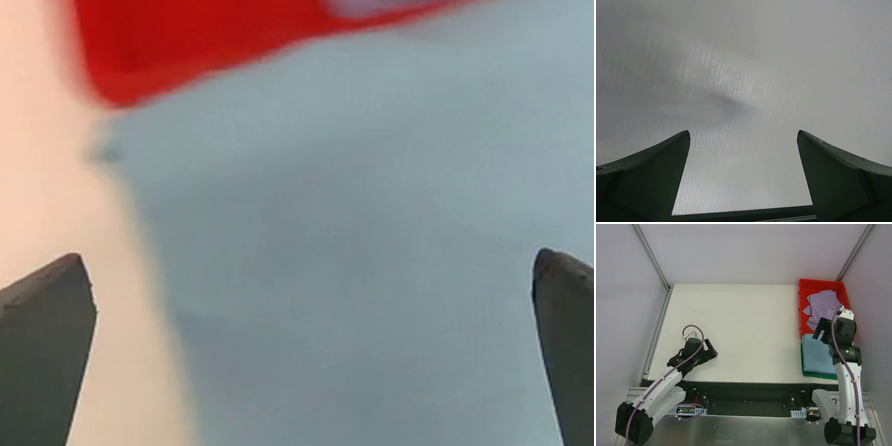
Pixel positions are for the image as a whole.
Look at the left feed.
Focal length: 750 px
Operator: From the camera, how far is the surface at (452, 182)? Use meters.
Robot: 0.318 meters
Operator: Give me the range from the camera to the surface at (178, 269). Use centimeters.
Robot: 36.3 centimeters
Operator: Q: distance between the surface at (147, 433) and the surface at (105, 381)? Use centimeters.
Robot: 3.2 centimeters
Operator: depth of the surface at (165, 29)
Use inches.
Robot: 14.1 inches
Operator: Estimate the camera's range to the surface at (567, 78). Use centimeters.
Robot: 30.7 centimeters
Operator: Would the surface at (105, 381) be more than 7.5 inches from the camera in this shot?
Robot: yes
